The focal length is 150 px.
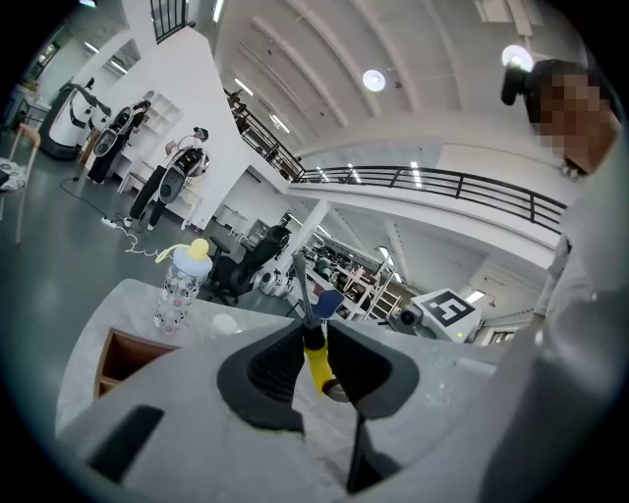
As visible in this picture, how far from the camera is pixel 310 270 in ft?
10.56

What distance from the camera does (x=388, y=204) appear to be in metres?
2.41

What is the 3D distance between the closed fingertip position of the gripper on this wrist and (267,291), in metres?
2.70

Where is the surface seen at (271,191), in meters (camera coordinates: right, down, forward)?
(-1.611, -2.123, 5.243)

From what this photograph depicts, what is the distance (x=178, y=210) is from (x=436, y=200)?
15.749 feet

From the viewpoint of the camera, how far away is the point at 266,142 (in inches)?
174.29

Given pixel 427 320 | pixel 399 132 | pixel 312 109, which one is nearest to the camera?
pixel 427 320

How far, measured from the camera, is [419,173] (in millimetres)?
2493

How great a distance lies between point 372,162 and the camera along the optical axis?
143.96 inches

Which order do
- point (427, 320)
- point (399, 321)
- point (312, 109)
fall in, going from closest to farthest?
point (427, 320), point (399, 321), point (312, 109)

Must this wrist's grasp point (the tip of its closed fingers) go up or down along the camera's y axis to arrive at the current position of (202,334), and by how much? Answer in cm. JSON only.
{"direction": "down", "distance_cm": 18.4}

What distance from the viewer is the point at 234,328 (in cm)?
30.1

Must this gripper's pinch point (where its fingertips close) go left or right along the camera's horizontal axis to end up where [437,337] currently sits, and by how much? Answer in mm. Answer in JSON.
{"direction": "right", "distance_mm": 126}

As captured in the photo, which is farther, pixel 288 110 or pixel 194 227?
pixel 288 110

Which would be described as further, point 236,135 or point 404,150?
point 404,150

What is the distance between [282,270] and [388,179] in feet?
10.46

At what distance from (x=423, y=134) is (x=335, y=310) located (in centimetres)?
432.2

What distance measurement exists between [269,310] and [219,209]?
4110 millimetres

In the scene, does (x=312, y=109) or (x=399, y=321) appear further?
(x=312, y=109)

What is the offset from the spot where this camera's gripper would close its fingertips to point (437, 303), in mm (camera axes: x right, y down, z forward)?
(147, 17, 40)

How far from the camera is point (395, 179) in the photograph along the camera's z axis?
275.9 cm

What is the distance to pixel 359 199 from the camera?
290.6 cm

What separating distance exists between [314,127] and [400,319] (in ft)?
23.35

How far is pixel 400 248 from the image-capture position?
3.81 metres

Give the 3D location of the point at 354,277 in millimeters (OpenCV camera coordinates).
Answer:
(657, 499, 2399)

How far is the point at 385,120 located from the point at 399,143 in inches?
47.20

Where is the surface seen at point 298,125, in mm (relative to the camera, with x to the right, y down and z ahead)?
(-671, -4977, 5002)
